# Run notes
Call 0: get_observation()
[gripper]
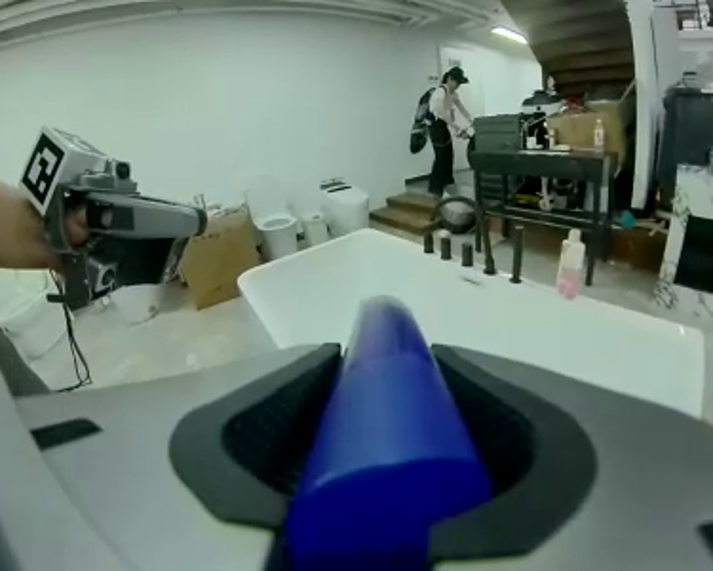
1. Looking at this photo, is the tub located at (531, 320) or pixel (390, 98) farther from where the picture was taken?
pixel (390, 98)
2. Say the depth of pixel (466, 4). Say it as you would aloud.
two hundred eighteen centimetres
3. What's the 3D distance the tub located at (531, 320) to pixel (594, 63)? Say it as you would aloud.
three hundred sixty-four centimetres
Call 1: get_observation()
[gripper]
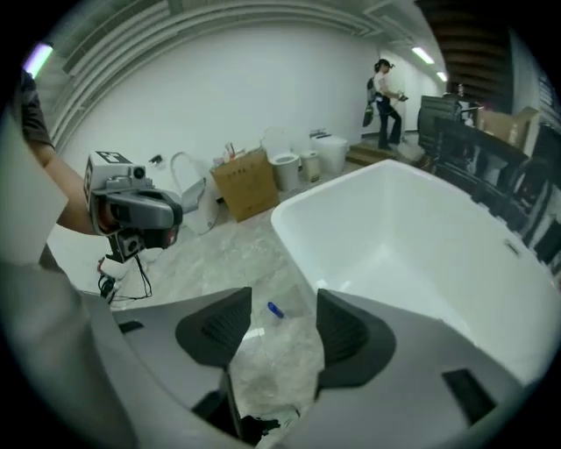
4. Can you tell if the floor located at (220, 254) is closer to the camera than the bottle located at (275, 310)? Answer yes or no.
no
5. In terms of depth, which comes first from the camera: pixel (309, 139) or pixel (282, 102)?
pixel (282, 102)
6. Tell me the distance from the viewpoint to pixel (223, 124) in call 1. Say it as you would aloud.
one hundred forty-four centimetres
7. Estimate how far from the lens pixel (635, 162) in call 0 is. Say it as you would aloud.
one hundred forty centimetres
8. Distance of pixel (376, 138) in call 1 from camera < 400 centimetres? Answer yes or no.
yes
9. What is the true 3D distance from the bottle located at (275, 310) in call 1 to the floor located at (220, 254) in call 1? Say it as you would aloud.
eighty centimetres
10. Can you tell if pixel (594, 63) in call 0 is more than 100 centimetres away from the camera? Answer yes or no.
yes
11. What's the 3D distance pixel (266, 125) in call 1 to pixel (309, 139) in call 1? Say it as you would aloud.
seventy-five centimetres
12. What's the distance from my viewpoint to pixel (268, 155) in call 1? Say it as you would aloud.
one hundred sixty-nine centimetres
